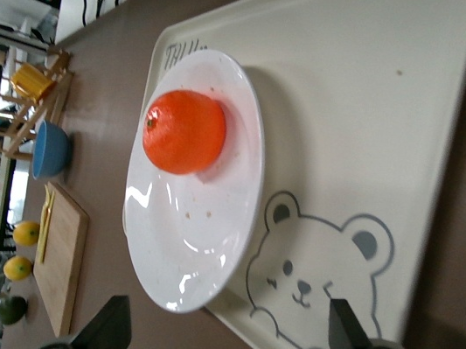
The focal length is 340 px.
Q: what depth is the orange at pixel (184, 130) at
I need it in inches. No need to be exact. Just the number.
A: 10
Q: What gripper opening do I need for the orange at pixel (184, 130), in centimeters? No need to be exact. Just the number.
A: 7
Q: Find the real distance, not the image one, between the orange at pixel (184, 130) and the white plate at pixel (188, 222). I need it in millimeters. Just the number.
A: 110
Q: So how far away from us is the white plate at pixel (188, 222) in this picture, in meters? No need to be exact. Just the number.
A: 0.34
